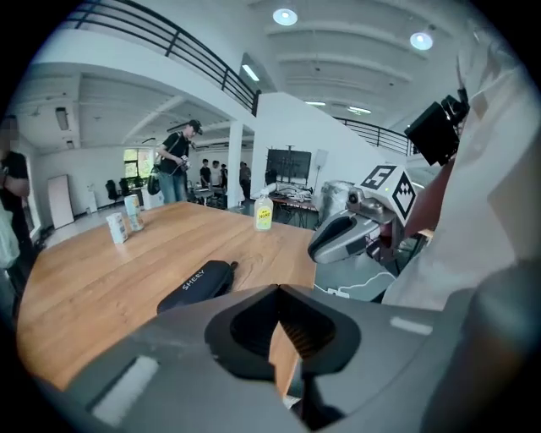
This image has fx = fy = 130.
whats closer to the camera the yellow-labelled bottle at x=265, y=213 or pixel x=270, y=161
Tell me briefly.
The yellow-labelled bottle at x=265, y=213.
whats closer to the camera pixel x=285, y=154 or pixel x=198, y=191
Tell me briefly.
Pixel x=198, y=191.
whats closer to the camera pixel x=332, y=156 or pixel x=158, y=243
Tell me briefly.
Pixel x=158, y=243.
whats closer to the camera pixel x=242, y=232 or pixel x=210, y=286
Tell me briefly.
Pixel x=210, y=286.
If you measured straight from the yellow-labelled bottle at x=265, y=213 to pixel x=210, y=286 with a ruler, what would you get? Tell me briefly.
About 1.1 ft, straight-line.
